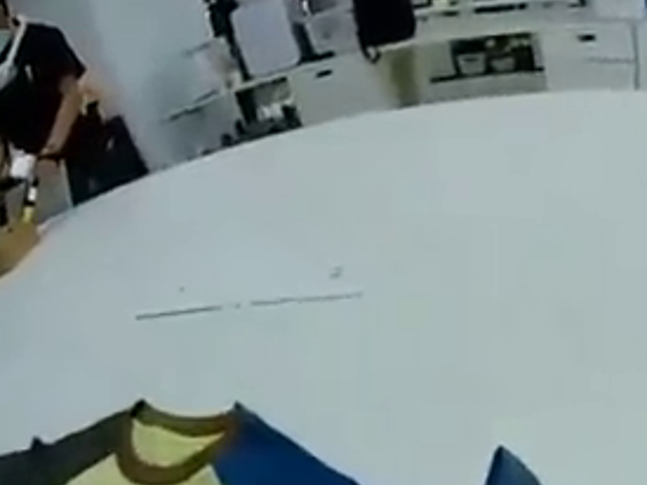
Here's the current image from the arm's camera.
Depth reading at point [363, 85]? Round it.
2.19 m
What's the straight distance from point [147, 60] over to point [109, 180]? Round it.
1.41 m
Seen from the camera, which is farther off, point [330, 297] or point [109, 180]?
point [109, 180]
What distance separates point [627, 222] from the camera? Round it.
0.38 m
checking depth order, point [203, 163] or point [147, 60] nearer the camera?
point [203, 163]
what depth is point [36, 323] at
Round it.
0.71 m
